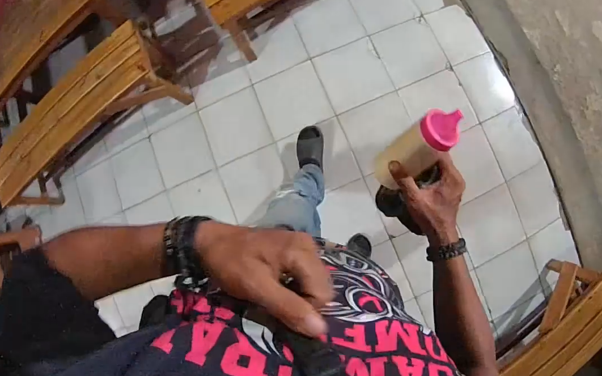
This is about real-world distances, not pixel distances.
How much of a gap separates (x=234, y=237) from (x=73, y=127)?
1431mm

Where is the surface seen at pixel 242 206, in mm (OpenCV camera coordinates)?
(-261, 84, 1548)

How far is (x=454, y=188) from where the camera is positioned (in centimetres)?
47.7

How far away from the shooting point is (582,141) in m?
1.33

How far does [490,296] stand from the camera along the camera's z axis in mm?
1393

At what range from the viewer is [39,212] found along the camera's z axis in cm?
168.5

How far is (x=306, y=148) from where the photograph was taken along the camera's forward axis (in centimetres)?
145.2

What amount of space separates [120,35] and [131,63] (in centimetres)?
13.5

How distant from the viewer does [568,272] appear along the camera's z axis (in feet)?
3.41

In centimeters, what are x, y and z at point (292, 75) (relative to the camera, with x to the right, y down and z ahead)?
(-4.3, -51.4, 153.7)

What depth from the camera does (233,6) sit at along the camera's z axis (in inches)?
45.60

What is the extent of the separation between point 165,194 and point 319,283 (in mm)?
1542

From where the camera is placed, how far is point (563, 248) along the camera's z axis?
4.193ft

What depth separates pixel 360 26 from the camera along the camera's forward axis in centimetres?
145.7

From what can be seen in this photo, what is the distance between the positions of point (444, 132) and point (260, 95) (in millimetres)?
1227

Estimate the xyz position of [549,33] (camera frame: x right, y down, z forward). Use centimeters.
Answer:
(130.0, -77.0, 134.1)

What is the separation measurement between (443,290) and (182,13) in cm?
186.4
